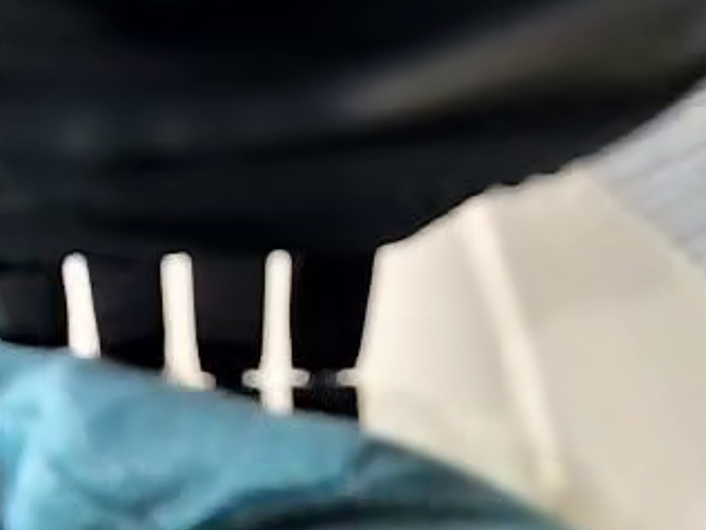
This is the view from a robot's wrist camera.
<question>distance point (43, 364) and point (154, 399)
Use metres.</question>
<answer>0.022 metres</answer>
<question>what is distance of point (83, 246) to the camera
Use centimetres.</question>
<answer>7.8 centimetres</answer>
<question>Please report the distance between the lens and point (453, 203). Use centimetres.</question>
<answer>7.7 centimetres</answer>
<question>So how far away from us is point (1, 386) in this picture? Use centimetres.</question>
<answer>10.6 centimetres</answer>
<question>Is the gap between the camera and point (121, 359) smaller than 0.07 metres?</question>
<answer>No</answer>
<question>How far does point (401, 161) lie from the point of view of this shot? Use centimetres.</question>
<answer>6.7 centimetres</answer>
